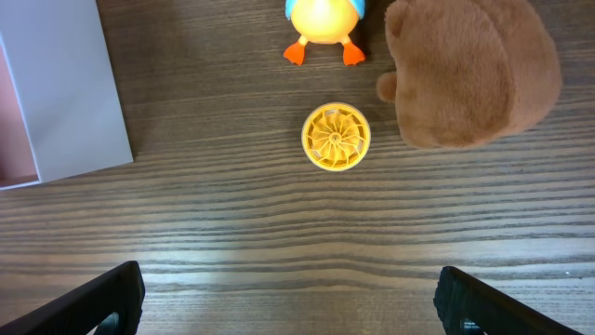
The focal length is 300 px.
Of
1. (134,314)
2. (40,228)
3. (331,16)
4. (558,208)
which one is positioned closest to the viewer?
(134,314)

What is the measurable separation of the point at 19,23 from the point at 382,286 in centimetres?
32.7

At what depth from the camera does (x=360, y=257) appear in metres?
0.264

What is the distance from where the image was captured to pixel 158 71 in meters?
0.261

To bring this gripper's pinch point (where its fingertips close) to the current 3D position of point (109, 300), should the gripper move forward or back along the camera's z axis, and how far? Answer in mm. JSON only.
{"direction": "back", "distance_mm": 17}

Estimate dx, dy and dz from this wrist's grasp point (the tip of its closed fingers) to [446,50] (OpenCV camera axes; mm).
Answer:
(83, -98, 68)

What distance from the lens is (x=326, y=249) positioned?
0.267 m

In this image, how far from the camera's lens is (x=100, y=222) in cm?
29.4

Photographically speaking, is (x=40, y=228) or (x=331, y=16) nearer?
(x=331, y=16)

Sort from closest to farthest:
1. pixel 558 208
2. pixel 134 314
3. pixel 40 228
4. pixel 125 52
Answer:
1. pixel 134 314
2. pixel 558 208
3. pixel 125 52
4. pixel 40 228

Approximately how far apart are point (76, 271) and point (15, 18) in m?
0.239

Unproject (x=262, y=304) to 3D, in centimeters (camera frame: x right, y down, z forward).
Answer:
(-3.0, 13.1, 28.4)

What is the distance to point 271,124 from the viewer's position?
0.255 meters

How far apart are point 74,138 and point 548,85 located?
0.306 meters

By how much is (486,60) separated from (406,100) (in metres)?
0.051

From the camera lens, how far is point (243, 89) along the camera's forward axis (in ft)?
0.833

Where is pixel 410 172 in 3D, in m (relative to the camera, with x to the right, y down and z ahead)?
(0.095, 0.005, 0.246)

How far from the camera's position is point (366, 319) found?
0.272 metres

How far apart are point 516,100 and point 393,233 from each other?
13.8 cm

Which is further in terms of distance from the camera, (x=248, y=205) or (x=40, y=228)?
(x=40, y=228)

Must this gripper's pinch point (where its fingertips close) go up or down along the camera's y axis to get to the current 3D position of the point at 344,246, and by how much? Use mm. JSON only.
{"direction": "down", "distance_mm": 35}

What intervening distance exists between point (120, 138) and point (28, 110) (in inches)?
3.12

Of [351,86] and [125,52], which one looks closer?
[351,86]

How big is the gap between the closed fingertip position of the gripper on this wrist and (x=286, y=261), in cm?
18.6

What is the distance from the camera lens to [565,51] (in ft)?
0.715

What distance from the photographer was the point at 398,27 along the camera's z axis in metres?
0.188

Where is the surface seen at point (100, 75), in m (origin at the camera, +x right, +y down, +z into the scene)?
(-0.163, -0.076, 0.251)
